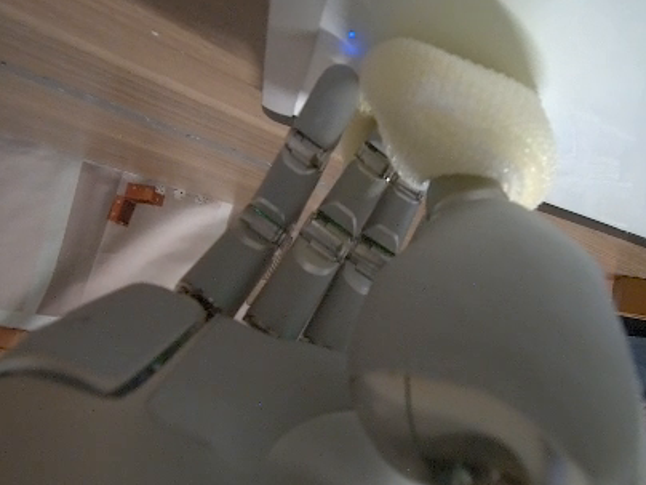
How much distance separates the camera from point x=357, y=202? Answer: 10.5 cm.
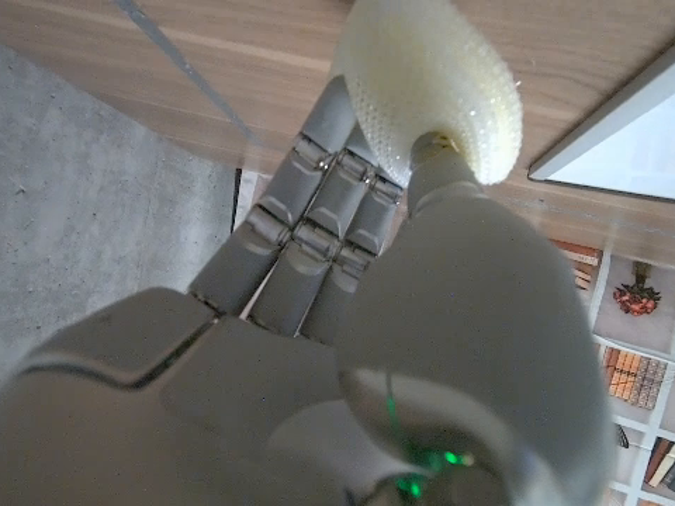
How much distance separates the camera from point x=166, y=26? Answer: 23.0 cm.
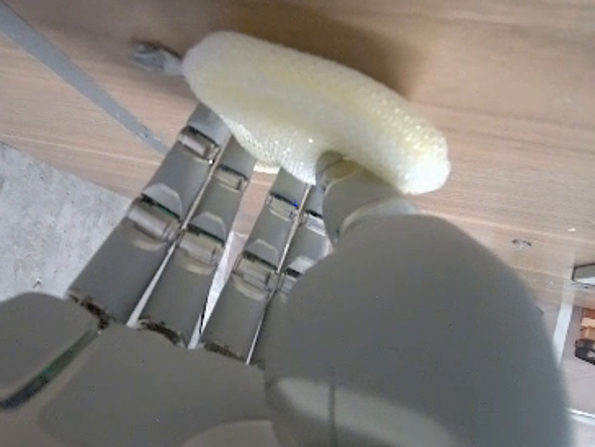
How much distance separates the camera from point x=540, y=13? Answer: 8.9 cm.
